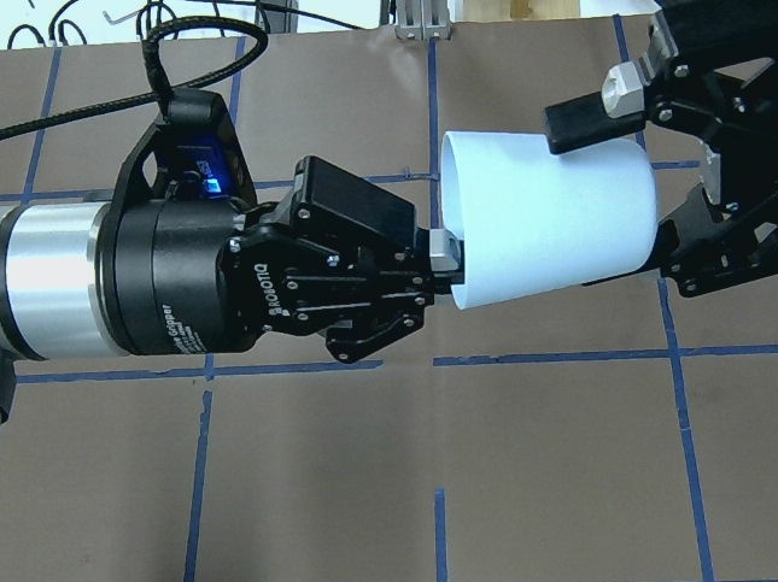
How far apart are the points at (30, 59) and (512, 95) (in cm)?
62.4
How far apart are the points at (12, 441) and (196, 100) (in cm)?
59.0
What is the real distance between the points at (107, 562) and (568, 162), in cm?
65.2
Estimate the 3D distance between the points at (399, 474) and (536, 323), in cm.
22.0
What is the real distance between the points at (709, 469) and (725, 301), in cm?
19.0
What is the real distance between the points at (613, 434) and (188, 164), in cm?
53.6
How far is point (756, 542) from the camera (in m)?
0.790
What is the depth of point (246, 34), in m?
1.106
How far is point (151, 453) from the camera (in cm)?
86.2
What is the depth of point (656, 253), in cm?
39.3
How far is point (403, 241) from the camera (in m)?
0.376
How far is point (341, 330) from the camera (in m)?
0.436
